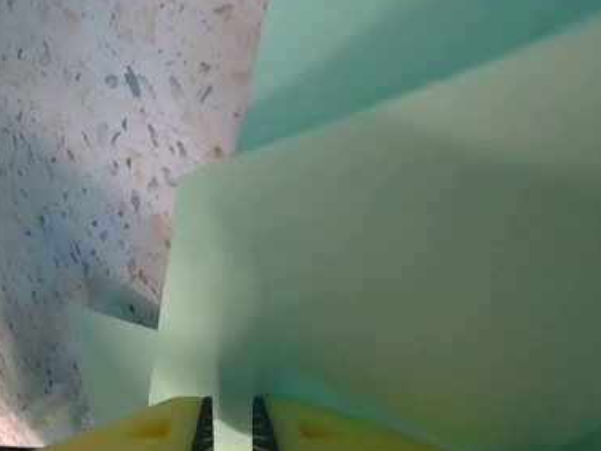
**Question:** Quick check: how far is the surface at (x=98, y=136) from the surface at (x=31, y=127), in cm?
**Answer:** roughly 2.5 cm

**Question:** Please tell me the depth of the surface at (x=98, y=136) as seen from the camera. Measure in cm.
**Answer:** 11.2 cm or so.

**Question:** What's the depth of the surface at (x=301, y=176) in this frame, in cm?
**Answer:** It's 7.6 cm away.

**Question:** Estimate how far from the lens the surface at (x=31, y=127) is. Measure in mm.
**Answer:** It's roughly 126 mm from the lens.

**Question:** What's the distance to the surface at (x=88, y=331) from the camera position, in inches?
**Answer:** Somewhere near 5.3 in.

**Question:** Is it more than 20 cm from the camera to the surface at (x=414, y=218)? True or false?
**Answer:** False

